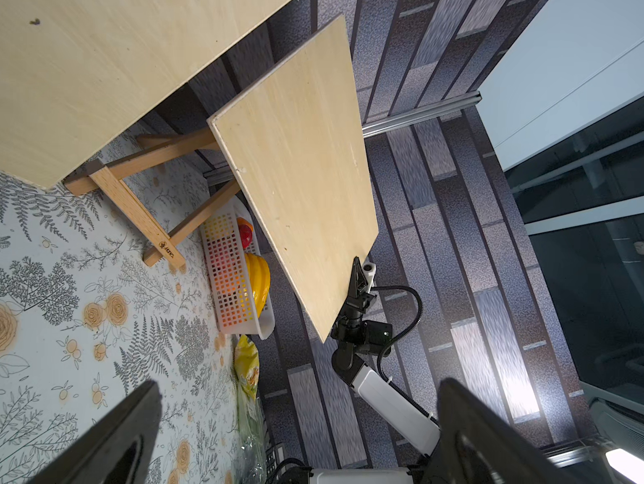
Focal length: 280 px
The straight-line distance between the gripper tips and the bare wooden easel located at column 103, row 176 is 33.9 centimeters.
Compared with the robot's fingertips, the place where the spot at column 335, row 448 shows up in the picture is lower.
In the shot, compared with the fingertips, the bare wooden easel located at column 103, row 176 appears higher.
